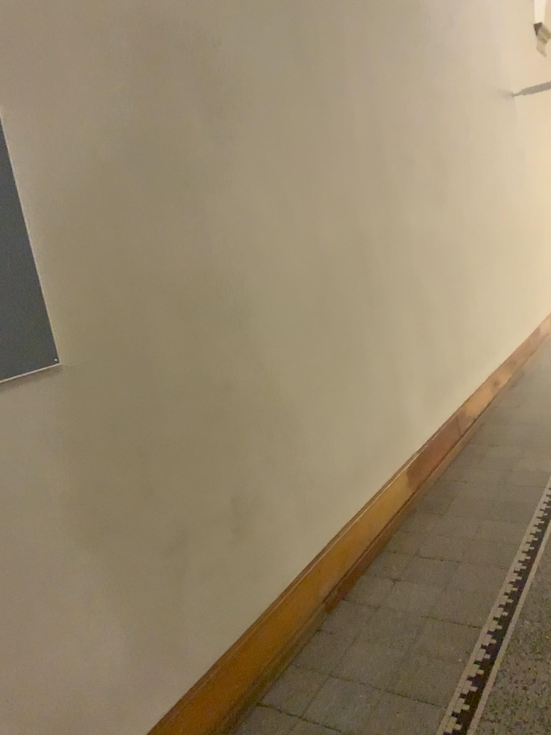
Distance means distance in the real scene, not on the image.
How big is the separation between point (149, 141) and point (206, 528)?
3.83 ft

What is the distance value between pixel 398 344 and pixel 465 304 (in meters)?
1.22

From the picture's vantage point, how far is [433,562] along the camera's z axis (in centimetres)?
258

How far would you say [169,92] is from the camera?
180 cm

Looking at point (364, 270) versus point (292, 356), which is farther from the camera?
point (364, 270)

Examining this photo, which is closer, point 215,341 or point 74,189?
point 74,189

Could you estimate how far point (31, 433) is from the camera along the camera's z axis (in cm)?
139

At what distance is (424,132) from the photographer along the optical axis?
3633 millimetres

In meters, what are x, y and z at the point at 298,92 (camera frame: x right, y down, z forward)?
(0.10, -1.07, 2.42)

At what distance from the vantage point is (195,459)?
185cm

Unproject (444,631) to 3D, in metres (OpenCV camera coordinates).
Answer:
(0.60, 0.95, 2.13)

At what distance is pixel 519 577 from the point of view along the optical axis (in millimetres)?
2379

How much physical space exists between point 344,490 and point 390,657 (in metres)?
0.73

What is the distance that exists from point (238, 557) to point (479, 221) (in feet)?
11.3

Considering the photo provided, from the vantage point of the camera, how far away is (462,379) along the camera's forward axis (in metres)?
4.10

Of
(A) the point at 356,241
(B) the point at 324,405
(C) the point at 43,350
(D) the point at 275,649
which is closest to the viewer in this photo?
(C) the point at 43,350

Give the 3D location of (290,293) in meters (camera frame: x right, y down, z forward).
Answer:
(0.06, -0.26, 2.34)

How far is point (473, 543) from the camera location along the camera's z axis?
2.68m

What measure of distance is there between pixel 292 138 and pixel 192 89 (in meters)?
0.59

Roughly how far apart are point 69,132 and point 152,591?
1.23m

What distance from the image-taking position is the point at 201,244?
1.90 metres

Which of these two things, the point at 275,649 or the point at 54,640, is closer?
the point at 54,640

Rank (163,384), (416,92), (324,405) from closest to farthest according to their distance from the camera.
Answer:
(163,384) → (324,405) → (416,92)
